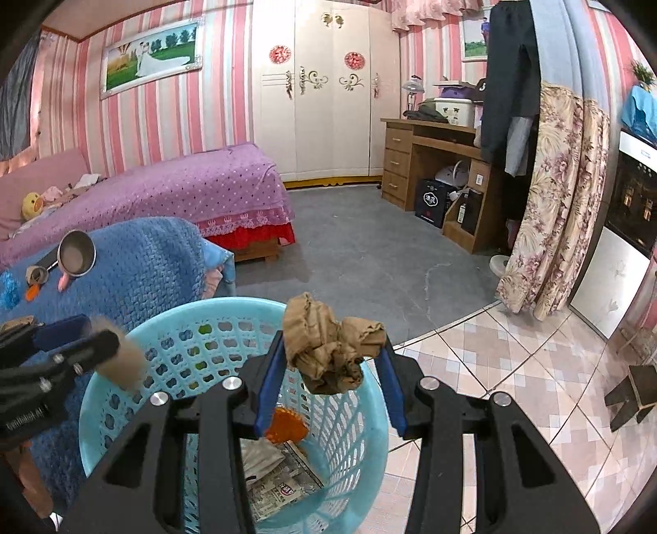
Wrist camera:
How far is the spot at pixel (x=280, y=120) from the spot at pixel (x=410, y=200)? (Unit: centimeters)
About 139 centimeters.
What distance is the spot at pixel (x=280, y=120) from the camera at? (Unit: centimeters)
About 203 centimeters.
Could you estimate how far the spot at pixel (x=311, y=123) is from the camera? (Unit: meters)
About 2.13 meters.
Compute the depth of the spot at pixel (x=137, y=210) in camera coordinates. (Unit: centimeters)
About 83 centimeters.
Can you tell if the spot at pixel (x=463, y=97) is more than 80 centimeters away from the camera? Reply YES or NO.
YES.
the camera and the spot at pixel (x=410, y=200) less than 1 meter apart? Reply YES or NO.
NO.
